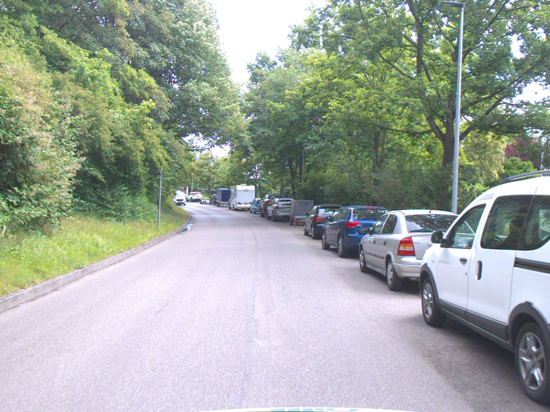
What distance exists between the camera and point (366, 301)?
894 centimetres

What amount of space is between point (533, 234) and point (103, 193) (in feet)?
58.9

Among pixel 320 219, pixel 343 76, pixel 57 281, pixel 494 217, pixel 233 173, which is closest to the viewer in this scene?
pixel 494 217

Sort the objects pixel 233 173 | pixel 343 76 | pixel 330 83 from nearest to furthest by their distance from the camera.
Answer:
pixel 343 76
pixel 330 83
pixel 233 173

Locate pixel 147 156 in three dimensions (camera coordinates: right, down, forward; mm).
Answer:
(-5370, -2001, 23495)

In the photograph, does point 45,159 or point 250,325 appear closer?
point 250,325

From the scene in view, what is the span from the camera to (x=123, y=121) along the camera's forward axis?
69.0 feet

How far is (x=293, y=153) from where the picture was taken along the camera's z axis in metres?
45.3

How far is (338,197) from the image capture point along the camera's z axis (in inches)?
1250

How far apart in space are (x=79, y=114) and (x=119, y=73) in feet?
27.4

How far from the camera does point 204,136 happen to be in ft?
136

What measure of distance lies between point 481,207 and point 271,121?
3826 centimetres

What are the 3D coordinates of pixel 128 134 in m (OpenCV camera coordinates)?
(-5.32, -2.47, 20.21)

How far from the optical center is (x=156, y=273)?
12.2 m

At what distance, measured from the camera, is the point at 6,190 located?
12.8m

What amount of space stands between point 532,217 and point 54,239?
1104cm

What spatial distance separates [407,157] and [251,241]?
269 inches

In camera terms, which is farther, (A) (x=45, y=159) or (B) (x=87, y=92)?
(B) (x=87, y=92)

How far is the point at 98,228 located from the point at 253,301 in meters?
8.98

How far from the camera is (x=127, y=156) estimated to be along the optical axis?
20425 mm

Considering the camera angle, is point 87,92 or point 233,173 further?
point 233,173

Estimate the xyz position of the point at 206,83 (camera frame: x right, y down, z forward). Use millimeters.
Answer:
(-3812, -6466, 30786)

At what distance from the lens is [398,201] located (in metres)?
20.3
